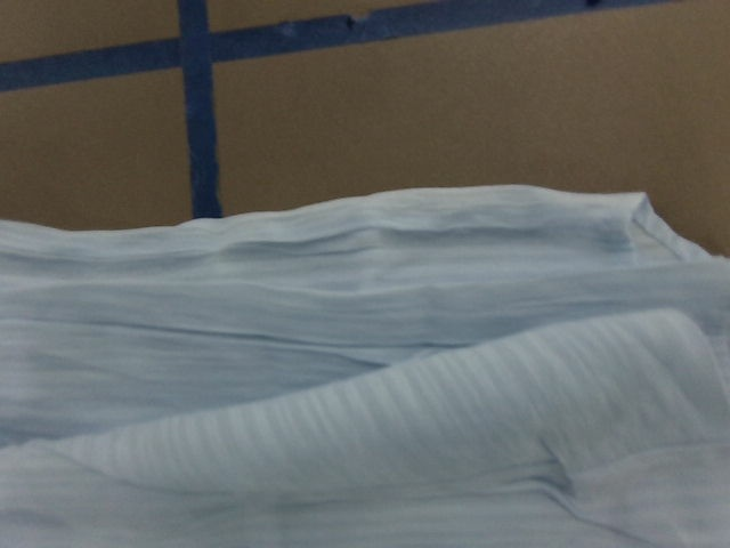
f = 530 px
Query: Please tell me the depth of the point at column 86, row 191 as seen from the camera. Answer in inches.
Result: 6.6 inches
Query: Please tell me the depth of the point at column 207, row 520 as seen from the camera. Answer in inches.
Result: 6.0 inches
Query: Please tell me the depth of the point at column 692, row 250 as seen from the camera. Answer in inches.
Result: 5.9 inches
